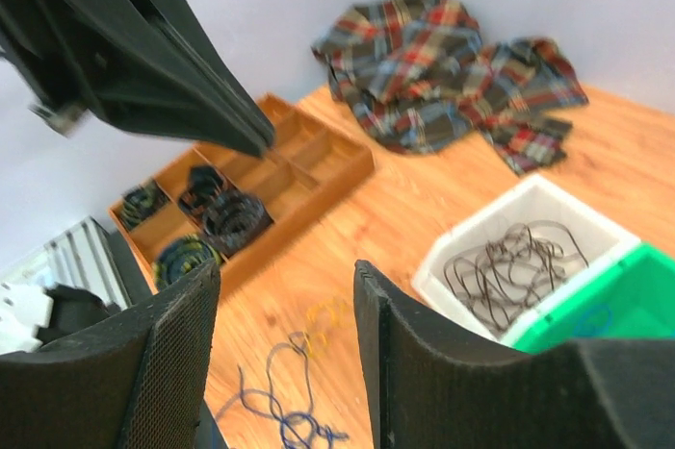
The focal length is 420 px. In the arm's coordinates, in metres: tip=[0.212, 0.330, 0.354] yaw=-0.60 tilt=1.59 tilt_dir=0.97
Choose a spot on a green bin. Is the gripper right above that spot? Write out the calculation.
Green bin: at (646, 300)
Where the gripper would land: below the picture
Error right in the picture ≈ 0.275 m
Error up in the picture ≈ 0.120 m
Picture right, in the arm's axes = (cos(yaw), sin(yaw)) = (cos(-0.60), sin(-0.60)) = (0.825, -0.565)
Picture up, in the arm's axes = (-sin(yaw), cos(yaw)) = (0.565, 0.825)
Move = error right × picture right + error up × picture up = 0.275 × (0.825, -0.565) + 0.120 × (0.565, 0.825) = (0.295, -0.056) m
Target = tip + move = (0.212, 0.330) + (0.295, -0.056) = (0.507, 0.274) m
Length of the move = √(0.295² + (-0.056)²) = 0.300 m
Lined up (within 0.02 m)? 0.300 ≥ 0.02, so no
